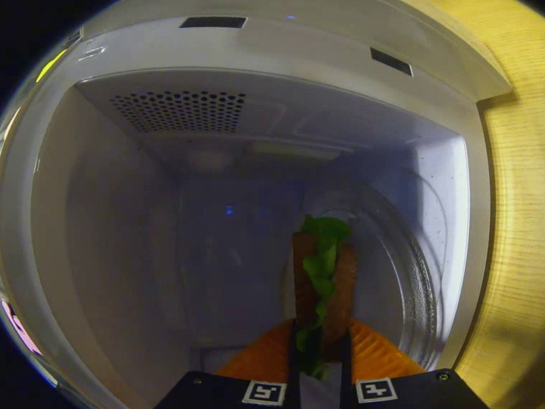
whats closer to the camera the open microwave at column 258, row 105 or the sandwich at column 322, row 285
open microwave
Is distance camera to the spot at pixel column 228, row 106 smaller than 210 mm? Write 1 for yes and 0 for no.
1
Find the distance between the spot at pixel column 421, row 226 and the camera. I need it in millimetres. Leave out the unit.
111
quick check: the spot at pixel column 264, row 261 or the spot at pixel column 418, row 343 closer to cam?
spot at pixel column 418, row 343
quick q: the spot at pixel column 221, row 232 farther from cam than the spot at pixel column 342, row 279? Write 1 for yes and 0 for no.
1
Can you estimate how far the sandwich at column 322, row 285 is from the open microwave at column 258, row 105, in millimetres? Leave out the unit.
98
what depth is the spot at pixel column 210, row 218 at
I need it in millimetres. Leave out the unit.
286
